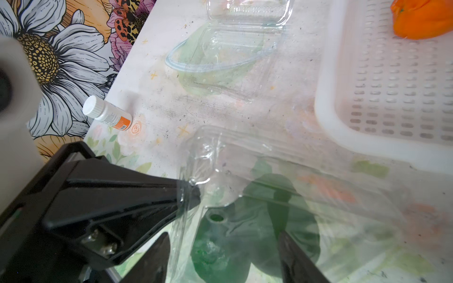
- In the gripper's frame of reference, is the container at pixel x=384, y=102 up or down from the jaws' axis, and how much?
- 0.046 meters up
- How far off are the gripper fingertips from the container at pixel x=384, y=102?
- about 0.247 meters
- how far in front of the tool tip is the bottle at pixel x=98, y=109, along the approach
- about 0.242 meters
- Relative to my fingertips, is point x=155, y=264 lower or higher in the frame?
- lower
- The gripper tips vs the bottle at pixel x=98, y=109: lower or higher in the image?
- lower
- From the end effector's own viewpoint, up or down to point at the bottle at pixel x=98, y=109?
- up
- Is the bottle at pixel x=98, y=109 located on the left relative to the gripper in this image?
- yes
